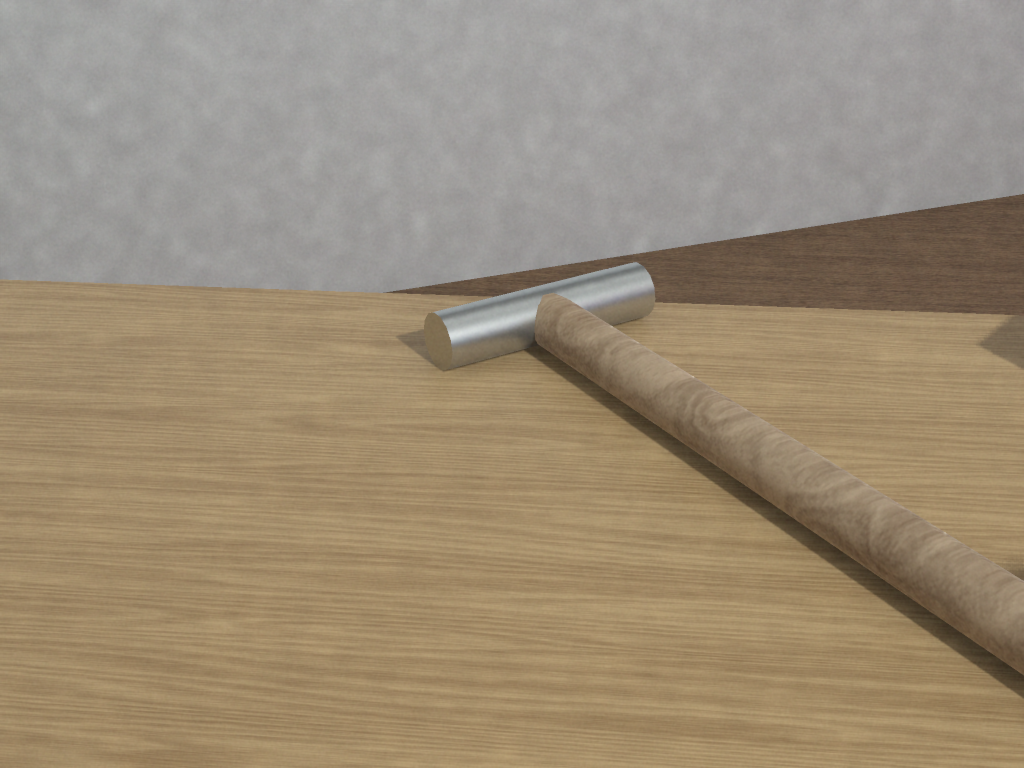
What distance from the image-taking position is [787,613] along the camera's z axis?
0.503m

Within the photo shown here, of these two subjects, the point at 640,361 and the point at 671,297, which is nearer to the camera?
the point at 640,361

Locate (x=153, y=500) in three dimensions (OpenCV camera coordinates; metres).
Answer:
(-0.138, 0.045, 0.574)

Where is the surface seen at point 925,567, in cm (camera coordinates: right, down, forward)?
(13.6, 6.0, 49.1)

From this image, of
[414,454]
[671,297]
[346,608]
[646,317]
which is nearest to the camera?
[346,608]

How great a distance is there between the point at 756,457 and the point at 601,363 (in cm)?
10.1

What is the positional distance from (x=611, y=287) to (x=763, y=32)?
8.274ft

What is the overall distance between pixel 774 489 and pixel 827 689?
9.9 cm

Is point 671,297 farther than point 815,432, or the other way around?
point 671,297

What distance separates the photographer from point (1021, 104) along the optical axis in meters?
3.391

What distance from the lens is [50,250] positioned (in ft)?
9.011

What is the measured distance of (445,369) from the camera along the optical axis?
66.9cm

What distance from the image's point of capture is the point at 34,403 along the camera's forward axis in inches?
25.52

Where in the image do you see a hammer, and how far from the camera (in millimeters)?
(738,444), 566 millimeters

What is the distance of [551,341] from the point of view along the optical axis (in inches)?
26.24

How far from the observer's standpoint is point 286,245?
2906mm

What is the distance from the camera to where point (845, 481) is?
531mm

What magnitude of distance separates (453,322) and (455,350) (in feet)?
0.041
